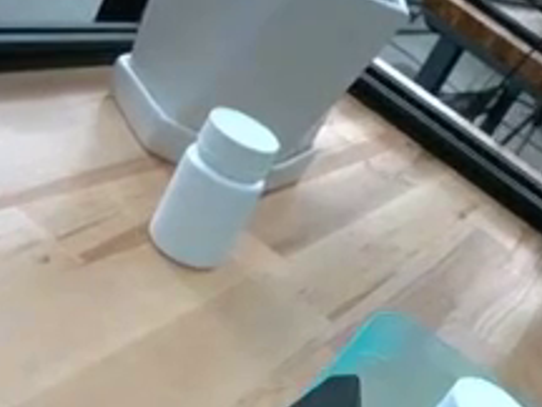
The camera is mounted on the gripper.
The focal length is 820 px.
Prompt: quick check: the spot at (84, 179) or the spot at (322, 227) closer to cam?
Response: the spot at (84, 179)

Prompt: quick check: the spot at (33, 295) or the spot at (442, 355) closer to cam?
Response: the spot at (33, 295)

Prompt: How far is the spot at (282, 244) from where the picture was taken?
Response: approx. 48.4cm

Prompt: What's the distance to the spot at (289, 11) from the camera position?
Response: approx. 44.1cm

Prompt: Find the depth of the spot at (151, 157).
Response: approx. 50.0cm

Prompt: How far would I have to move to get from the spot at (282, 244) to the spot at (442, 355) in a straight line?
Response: approx. 11.4cm

